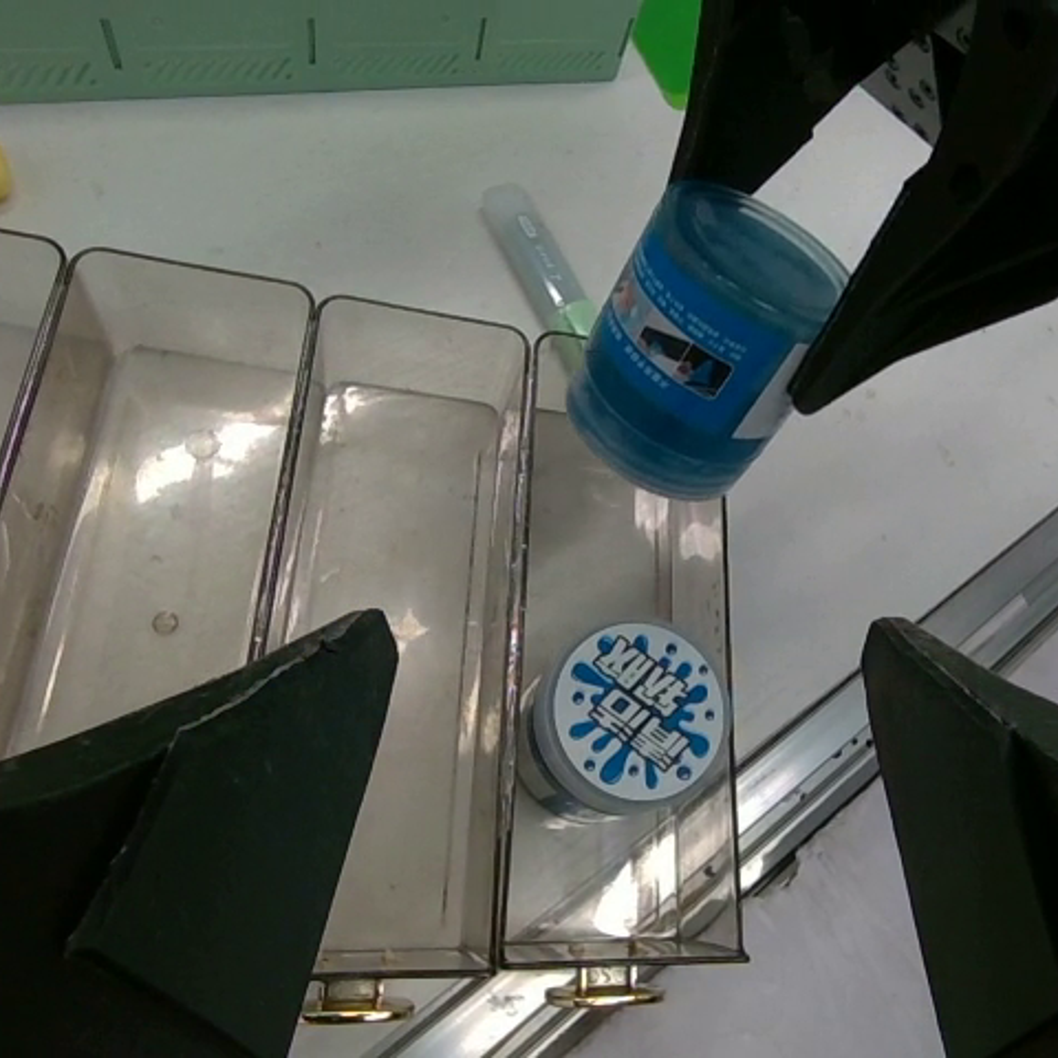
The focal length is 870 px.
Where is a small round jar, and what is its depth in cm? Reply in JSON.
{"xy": [624, 726], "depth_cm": 28.1}
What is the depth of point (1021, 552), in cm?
45.4
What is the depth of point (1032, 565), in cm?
45.5
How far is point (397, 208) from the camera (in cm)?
40.6
